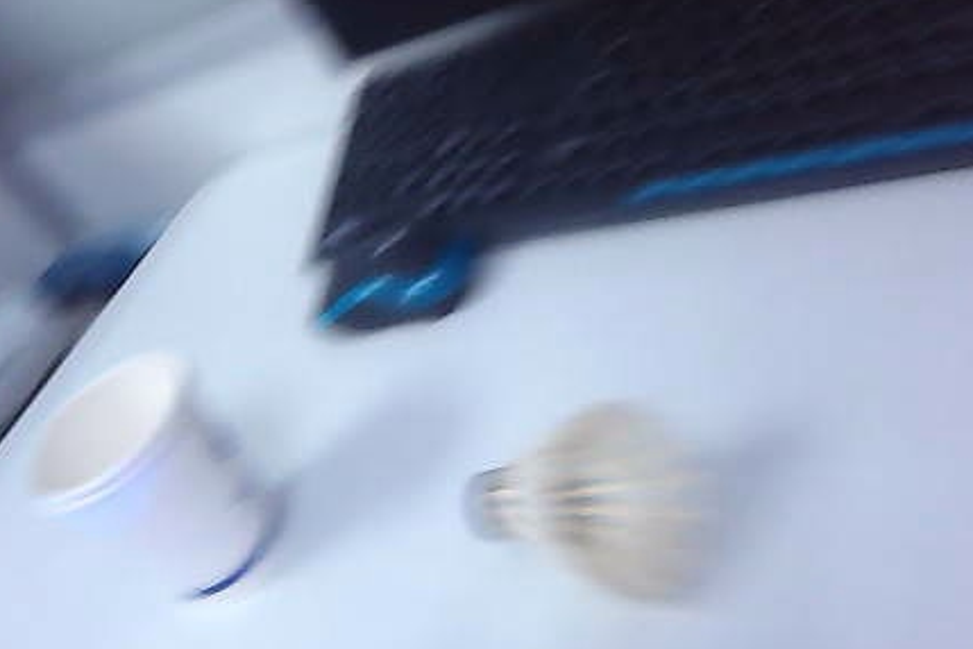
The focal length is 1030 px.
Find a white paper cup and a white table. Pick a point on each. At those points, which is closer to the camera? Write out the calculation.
White paper cup: pixel (150, 475), depth ~ 38.1 cm
White table: pixel (910, 395), depth ~ 33.7 cm
Compare the depths: 33.7 < 38.1
Closer to the camera: white table
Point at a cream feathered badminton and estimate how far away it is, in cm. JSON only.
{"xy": [604, 498], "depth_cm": 35.5}
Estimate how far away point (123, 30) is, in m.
0.794
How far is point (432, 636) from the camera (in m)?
0.365
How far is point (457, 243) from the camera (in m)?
0.511
